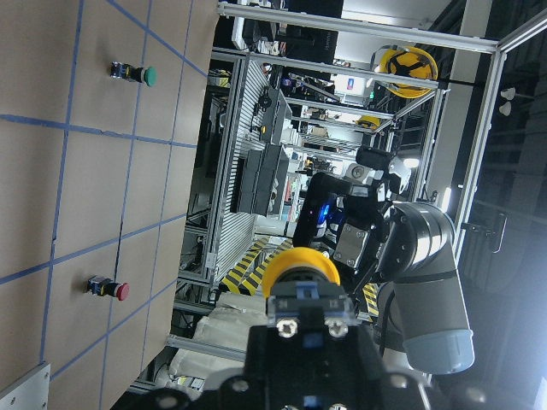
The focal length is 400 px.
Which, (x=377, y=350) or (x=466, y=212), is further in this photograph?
(x=466, y=212)

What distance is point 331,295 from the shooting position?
0.140 meters

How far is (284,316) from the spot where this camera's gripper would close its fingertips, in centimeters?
4.1

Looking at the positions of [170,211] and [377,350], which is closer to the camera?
[377,350]

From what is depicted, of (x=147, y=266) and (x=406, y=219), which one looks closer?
(x=406, y=219)

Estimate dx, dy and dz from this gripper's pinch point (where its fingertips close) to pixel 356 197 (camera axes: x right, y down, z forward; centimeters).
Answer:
(4.8, -6.4, 13.6)

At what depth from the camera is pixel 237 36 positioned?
182.6 cm

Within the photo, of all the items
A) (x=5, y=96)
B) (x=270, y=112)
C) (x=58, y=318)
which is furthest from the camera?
(x=270, y=112)

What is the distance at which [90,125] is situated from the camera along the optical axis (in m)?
0.734

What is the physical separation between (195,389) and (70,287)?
0.768m

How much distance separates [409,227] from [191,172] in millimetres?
1108

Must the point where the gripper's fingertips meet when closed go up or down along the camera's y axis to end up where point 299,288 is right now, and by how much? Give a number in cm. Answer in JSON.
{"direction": "up", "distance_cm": 2.8}

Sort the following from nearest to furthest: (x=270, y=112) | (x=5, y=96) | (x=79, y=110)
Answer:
1. (x=5, y=96)
2. (x=79, y=110)
3. (x=270, y=112)

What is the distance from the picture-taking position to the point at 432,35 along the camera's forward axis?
3.984 ft

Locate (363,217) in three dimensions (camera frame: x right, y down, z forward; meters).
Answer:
(0.066, 0.008, 0.298)

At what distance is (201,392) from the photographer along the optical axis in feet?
0.353

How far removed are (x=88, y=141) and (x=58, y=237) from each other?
0.183m

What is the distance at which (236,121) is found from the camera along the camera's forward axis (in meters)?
1.902

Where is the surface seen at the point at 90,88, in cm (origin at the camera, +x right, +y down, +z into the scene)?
(-33.4, -21.3, 71.1)

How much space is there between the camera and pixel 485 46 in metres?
1.203

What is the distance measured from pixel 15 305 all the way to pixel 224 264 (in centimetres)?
152.7

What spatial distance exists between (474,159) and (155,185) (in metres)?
0.974

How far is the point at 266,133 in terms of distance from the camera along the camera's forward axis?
2.495 meters

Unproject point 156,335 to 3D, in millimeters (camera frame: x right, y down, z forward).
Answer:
(-399, 431, 1328)

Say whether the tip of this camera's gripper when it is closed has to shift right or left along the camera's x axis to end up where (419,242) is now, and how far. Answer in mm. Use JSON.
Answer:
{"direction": "right", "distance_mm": 107}

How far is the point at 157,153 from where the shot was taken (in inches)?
41.57

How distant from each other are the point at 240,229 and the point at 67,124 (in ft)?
5.864
